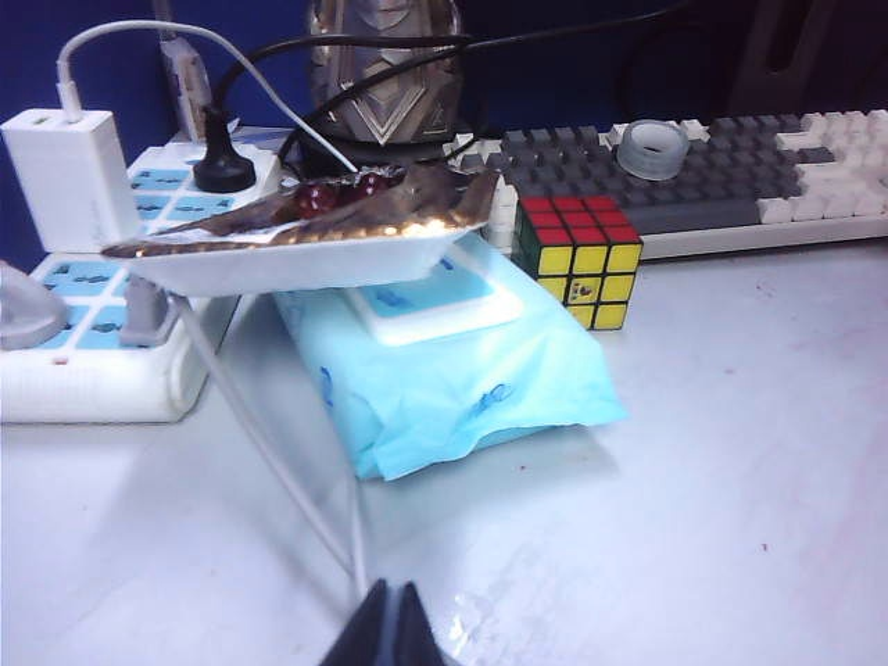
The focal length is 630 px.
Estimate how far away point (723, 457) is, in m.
0.281
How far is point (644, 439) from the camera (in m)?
0.288
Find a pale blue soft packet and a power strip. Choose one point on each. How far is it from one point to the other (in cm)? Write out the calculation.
Pale blue soft packet: pixel (414, 405), depth ≈ 23.7 cm
Power strip: pixel (81, 378), depth ≈ 27.1 cm
Gap across the image ≈ 14.5 cm
Depth gap = 27.1 - 23.7 = 3.4 cm
Straight-line distance = √(gap across the image² + depth gap²) = √(14.5² + 3.4²) = 14.9 cm
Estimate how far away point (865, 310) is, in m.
0.378
